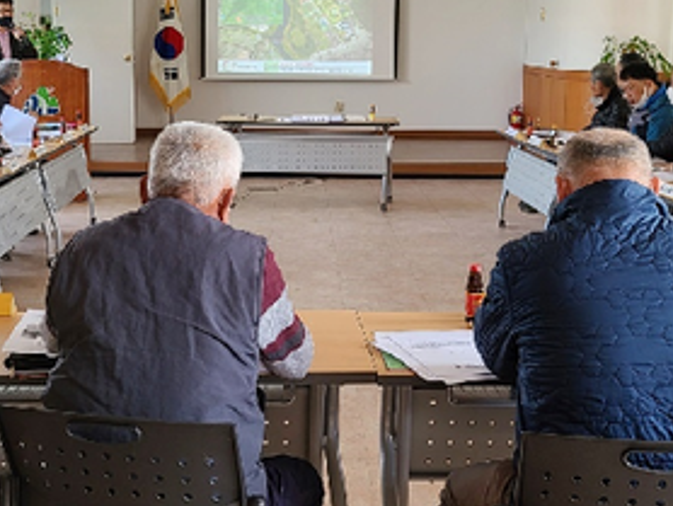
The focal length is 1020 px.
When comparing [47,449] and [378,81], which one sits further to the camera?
[378,81]

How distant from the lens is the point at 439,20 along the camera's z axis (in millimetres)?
13258

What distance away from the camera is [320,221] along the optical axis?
8260 mm

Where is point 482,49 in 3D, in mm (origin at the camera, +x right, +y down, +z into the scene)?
(1935, -2697, 13368)

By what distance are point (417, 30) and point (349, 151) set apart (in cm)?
417

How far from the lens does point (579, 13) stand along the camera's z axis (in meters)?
11.2

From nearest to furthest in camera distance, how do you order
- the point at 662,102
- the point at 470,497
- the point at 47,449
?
1. the point at 47,449
2. the point at 470,497
3. the point at 662,102

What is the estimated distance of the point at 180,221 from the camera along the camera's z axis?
1.89 m

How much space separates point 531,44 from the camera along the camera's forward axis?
13.0 m

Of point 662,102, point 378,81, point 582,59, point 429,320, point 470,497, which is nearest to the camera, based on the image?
point 470,497

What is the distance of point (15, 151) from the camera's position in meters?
6.19

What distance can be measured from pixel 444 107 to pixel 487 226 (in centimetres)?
547

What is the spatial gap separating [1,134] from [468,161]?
6.62 metres

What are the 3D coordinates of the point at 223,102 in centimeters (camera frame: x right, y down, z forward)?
(-150, -201, 1341)

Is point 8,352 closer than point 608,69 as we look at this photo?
Yes

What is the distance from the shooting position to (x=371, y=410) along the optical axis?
13.3 feet

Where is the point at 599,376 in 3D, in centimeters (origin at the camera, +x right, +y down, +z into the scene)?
(47, 22, 187)

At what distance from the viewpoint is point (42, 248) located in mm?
7250

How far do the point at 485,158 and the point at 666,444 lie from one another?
11079 mm

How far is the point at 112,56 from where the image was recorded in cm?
1236

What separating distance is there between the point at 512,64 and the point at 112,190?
6104 millimetres

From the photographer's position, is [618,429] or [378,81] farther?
[378,81]

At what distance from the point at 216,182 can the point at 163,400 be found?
46cm
